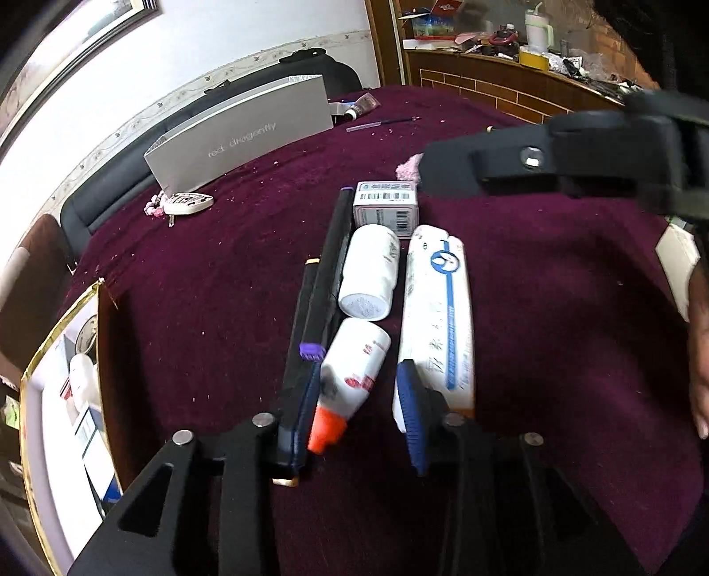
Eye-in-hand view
distance camera the surface at column 471, row 132
(Unit: cm) 31 cm
Need the closer of the surface at column 360, row 492 and the surface at column 126, row 304 to the camera. the surface at column 360, row 492
For this image, determine the depth of the surface at column 252, row 293. (Unit: cm) 20 cm
